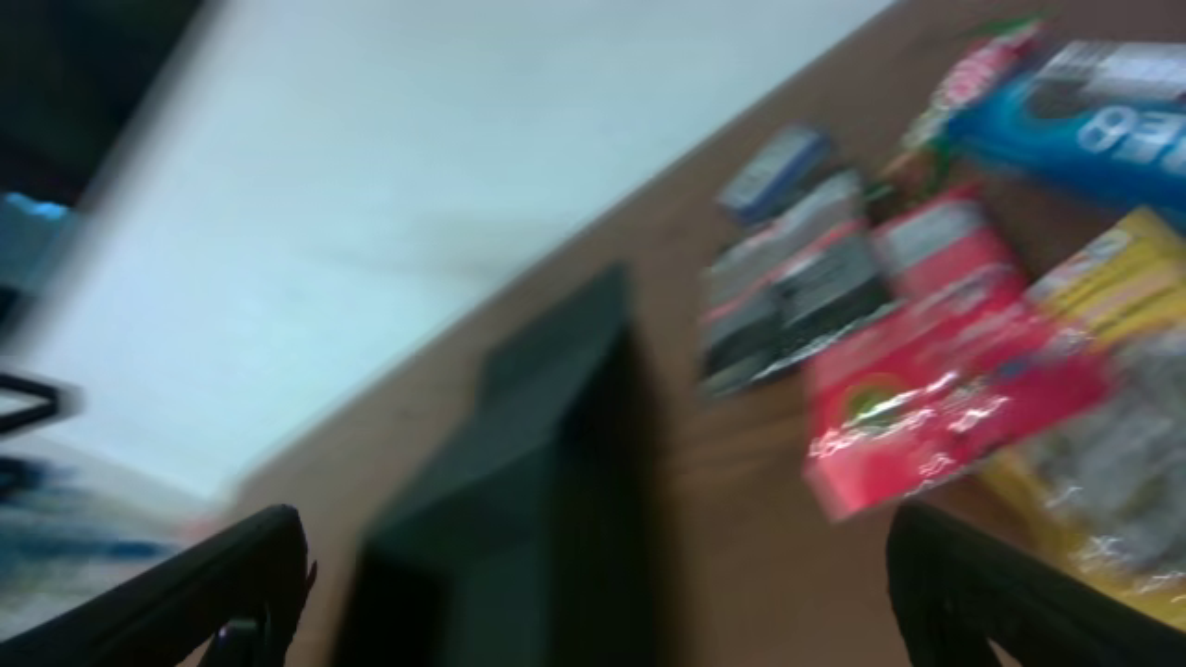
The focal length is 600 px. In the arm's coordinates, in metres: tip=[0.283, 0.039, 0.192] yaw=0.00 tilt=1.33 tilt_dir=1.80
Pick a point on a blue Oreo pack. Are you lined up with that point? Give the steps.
Blue Oreo pack: pixel (1094, 141)
Where the gripper would land if lowered vertically: below the picture
Offset right in the picture ≈ 0.138 m
Offset up in the picture ≈ 0.188 m
Picture right, in the arm's axes = (cos(yaw), sin(yaw)) = (cos(0.00), sin(0.00)) = (1.000, 0.000)
Picture up, in the arm's axes = (-sin(yaw), cos(yaw)) = (0.000, 1.000)
Move = offset right · picture right + offset up · picture up = 0.138 · (1.000, 0.000) + 0.188 · (0.000, 1.000) = (0.138, 0.188) m
Goal = tip + move = (0.283, 0.039) + (0.138, 0.188) = (0.421, 0.227) m
Distance to move = √(0.138² + 0.188²) = 0.233 m
Lined up (within 0.02 m)? 0.233 ≥ 0.02, so no
